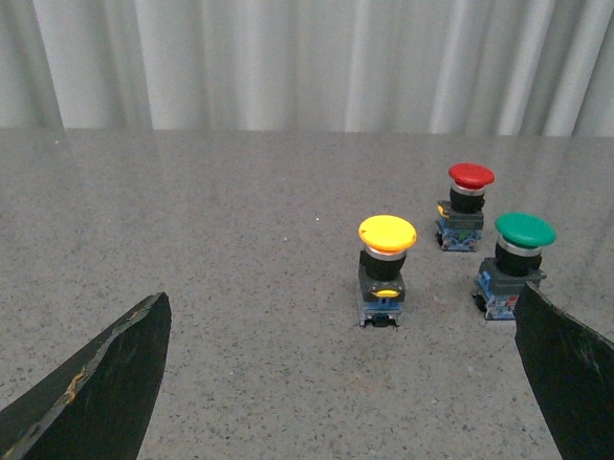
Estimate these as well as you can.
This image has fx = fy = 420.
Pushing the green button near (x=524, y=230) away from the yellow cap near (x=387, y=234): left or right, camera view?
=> right
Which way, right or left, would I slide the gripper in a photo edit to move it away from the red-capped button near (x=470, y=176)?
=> left
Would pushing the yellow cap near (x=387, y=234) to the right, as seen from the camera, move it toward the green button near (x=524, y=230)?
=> yes
